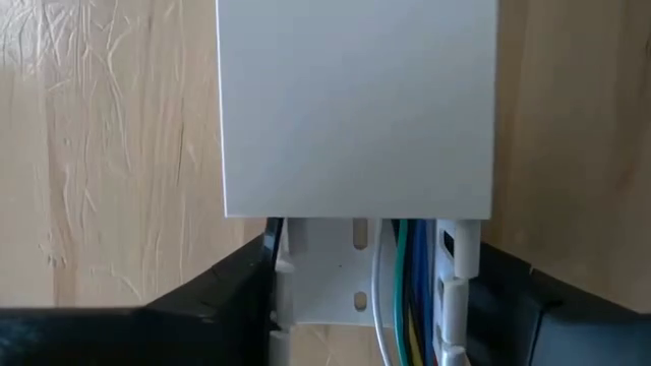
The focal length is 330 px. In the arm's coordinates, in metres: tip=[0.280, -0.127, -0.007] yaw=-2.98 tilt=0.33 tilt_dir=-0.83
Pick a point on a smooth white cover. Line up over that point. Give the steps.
Smooth white cover: at (356, 102)
Going straight down, the gripper lands at: (359, 241)
Gap right in the image ≈ 0.004 m
Gap up in the image ≈ 0.038 m
Image right, in the arm's axes = (cos(yaw), sin(yaw)) = (cos(-2.98), sin(-2.98)) = (-0.987, -0.161)
Image up, in the arm's axes = (-sin(yaw), cos(yaw)) = (0.161, -0.987)
Move = gap right × image right + gap up × image up = 0.004 × (-0.987, -0.161) + 0.038 × (0.161, -0.987) = (0.002, -0.038) m
Goal = tip + move = (0.280, -0.127) + (0.002, -0.038) = (0.282, -0.165) m
Distance to move = √(0.002² + (-0.038)²) = 0.038 m
Already lined up (within 0.02 m)? 0.038 ≥ 0.02, so no
